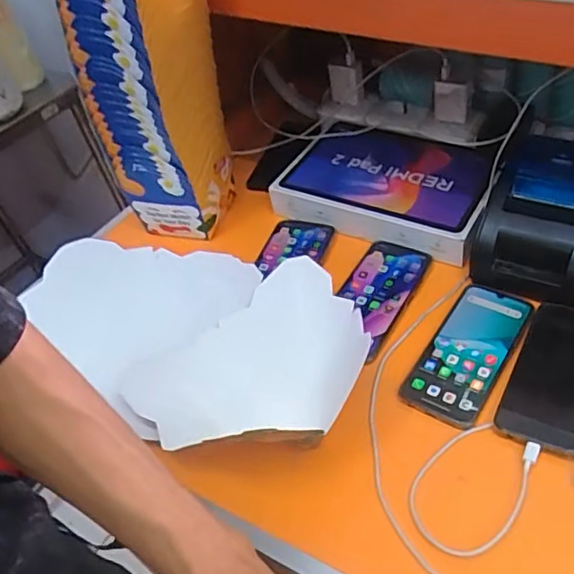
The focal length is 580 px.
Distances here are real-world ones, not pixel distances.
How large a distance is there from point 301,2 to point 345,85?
0.30 meters

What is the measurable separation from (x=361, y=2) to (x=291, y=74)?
373 mm

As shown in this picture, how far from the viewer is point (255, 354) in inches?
21.79

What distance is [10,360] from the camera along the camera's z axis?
13.01 inches

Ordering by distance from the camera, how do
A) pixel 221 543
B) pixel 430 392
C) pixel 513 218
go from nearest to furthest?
pixel 221 543
pixel 430 392
pixel 513 218

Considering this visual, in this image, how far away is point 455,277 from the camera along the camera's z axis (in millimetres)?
674

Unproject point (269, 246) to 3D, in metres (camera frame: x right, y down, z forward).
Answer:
(-0.016, -0.049, 0.737)

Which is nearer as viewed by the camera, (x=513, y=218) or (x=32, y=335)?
(x=32, y=335)

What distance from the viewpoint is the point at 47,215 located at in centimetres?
212.9

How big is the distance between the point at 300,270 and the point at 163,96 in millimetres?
241

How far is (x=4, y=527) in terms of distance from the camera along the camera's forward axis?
458 mm

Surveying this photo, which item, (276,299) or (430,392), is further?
(276,299)

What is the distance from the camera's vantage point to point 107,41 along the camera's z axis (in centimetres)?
59.8

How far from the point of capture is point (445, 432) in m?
0.52

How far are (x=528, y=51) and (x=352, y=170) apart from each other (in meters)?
0.32

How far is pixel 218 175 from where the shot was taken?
2.470 feet

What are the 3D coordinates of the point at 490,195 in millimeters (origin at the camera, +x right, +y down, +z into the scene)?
(241, -107, 656)

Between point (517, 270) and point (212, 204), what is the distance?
15.12 inches

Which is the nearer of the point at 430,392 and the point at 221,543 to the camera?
the point at 221,543

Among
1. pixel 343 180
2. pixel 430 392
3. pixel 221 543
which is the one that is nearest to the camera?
pixel 221 543

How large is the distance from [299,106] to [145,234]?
33.4 cm

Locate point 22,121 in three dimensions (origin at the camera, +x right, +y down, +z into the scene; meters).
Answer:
(-0.483, -0.308, 1.169)

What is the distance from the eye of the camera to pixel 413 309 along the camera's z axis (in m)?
0.63
